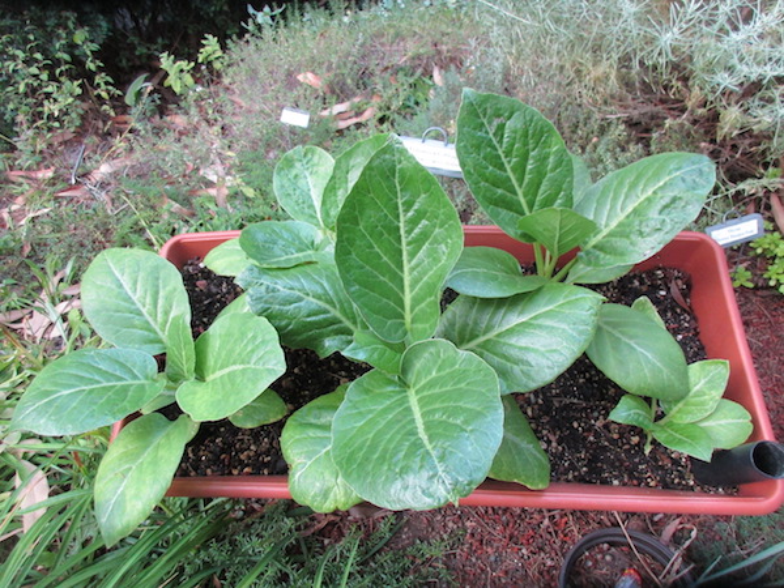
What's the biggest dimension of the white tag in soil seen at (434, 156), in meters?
Looks like 0.099 m.
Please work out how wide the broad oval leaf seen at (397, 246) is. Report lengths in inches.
That'd be about 4.3 in.
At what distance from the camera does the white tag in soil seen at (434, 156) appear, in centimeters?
Estimated at 96.1 cm.
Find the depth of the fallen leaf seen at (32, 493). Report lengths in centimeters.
Roughly 82.6 cm.
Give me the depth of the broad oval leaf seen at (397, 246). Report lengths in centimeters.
60.3 cm, roughly.
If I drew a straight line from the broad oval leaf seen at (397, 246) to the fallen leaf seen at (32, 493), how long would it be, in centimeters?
Roughly 57.1 cm in a straight line.
